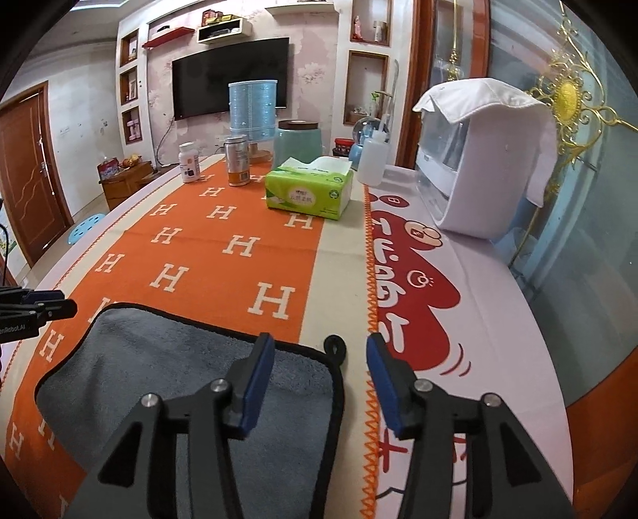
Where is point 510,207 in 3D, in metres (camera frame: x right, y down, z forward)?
(0.339, -0.119, 0.323)

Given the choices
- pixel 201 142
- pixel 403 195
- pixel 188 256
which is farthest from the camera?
pixel 201 142

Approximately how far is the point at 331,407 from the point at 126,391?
182mm

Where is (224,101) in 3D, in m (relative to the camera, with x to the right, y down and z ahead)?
(-0.795, -1.448, 1.543)

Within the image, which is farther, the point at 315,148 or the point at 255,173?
the point at 255,173

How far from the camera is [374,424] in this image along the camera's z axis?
166 mm

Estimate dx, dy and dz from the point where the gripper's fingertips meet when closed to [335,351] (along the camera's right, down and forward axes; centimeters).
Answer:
(1.3, 3.3, 8.4)

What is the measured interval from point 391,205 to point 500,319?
30.3 centimetres

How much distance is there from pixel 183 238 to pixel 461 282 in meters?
0.42

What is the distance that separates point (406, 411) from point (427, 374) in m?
0.16

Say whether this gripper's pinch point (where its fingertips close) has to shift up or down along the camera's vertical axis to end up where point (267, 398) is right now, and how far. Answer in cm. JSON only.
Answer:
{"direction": "down", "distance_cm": 5.9}

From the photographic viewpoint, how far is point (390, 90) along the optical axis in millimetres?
1355

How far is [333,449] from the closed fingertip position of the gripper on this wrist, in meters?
0.09

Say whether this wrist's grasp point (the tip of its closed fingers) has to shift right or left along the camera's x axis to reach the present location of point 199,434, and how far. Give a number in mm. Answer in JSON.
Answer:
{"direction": "left", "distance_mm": 35}

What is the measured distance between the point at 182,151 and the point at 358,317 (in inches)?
22.25

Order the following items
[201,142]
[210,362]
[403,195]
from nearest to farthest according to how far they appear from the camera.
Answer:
[210,362], [403,195], [201,142]

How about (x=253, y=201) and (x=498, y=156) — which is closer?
(x=498, y=156)

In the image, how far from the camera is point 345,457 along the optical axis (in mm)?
145

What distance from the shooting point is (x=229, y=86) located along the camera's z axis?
47.9 centimetres

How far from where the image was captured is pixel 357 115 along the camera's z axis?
156.8 cm

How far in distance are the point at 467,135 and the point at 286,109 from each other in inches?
72.18

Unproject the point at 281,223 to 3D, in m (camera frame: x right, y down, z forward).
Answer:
(-0.062, -0.082, 0.380)

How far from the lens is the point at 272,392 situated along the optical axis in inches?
6.80

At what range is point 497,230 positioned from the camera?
36.4 centimetres

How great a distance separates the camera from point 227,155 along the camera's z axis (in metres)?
0.46

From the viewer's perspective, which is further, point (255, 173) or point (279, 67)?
point (279, 67)

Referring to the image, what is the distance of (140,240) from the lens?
0.34 meters
